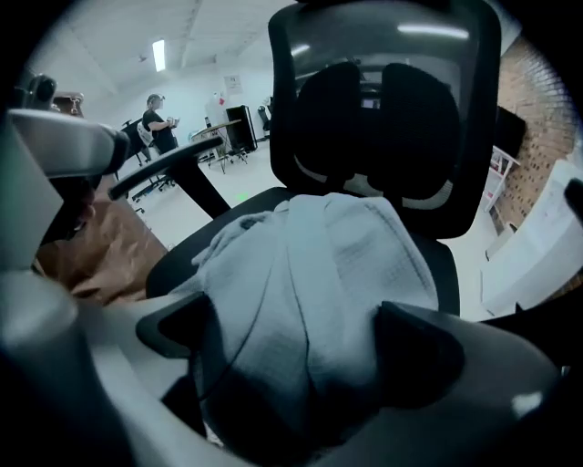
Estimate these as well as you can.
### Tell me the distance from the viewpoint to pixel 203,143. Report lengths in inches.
10.0

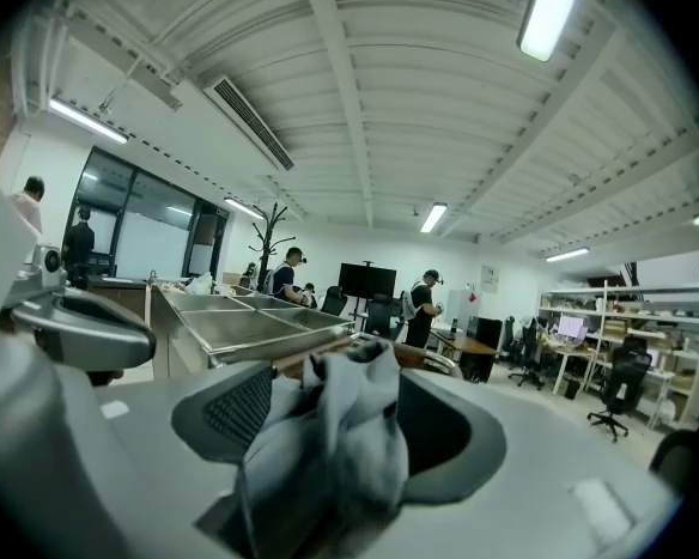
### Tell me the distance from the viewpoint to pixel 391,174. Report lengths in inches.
101.6

